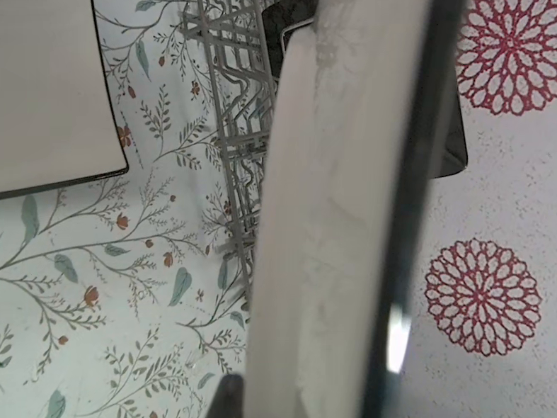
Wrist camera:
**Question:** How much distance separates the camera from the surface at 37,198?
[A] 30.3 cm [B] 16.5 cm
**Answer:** A

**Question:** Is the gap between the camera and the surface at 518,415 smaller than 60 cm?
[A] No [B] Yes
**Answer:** A

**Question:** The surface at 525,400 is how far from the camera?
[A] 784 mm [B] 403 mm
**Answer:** A

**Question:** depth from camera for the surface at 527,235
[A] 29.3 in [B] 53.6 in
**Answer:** A

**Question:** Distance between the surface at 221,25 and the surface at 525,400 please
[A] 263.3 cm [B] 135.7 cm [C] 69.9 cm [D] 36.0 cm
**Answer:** C

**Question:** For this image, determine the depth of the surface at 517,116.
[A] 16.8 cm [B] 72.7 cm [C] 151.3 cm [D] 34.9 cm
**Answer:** B

